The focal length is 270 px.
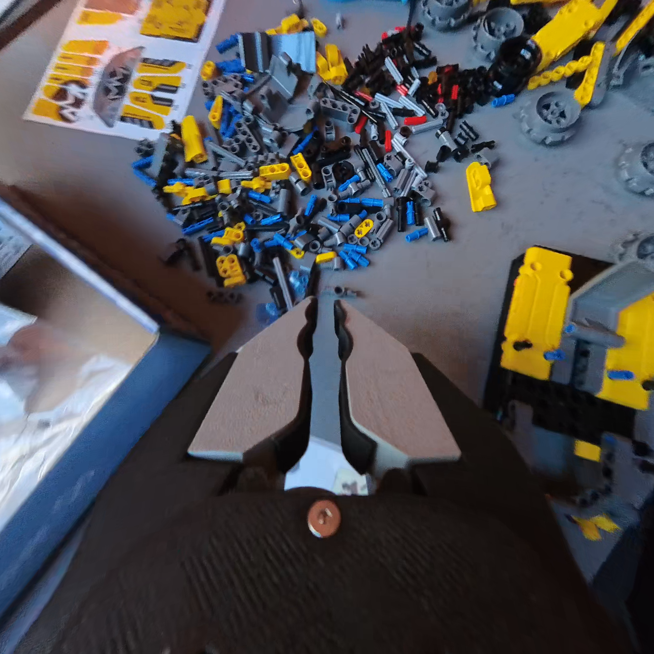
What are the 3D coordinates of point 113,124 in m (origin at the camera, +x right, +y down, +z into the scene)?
(-0.171, -0.162, 0.220)

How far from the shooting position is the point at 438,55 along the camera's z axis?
0.720ft

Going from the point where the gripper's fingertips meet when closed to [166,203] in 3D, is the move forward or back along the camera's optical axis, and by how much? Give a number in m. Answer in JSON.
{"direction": "forward", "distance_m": 0.049}

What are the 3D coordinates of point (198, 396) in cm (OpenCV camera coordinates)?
(-3.7, 2.0, 7.9)

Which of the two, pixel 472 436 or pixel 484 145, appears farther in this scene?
pixel 484 145

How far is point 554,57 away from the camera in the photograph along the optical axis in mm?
205

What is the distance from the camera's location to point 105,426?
0.426 ft

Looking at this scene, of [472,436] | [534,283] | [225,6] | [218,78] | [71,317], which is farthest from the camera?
[225,6]

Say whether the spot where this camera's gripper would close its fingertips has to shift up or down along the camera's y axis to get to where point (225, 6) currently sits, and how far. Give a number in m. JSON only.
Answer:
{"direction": "up", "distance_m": 0.260}

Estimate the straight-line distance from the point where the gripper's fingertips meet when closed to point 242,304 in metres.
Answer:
0.071

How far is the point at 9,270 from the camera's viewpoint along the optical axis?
0.197 meters

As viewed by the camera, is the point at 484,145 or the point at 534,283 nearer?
the point at 534,283

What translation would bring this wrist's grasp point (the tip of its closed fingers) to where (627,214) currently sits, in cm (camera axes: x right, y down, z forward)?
(21.0, -6.4, 3.9)

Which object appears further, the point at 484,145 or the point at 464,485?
the point at 484,145

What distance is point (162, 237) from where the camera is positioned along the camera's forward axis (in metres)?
0.202

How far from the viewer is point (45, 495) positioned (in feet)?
0.402

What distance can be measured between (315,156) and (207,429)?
20.6cm

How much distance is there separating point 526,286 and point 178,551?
0.184 m

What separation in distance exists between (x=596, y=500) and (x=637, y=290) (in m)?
0.106

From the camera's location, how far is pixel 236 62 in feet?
0.720

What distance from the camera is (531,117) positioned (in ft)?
0.640

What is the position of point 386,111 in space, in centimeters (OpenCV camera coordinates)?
(4.5, -16.3, 20.8)

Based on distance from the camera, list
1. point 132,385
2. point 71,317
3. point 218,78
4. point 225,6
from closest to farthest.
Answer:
point 132,385 → point 71,317 → point 218,78 → point 225,6

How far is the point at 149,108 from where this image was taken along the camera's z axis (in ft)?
0.725

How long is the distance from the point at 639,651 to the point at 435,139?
40.0 centimetres

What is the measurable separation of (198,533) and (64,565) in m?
0.209

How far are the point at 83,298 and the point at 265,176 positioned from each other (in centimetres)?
15.4
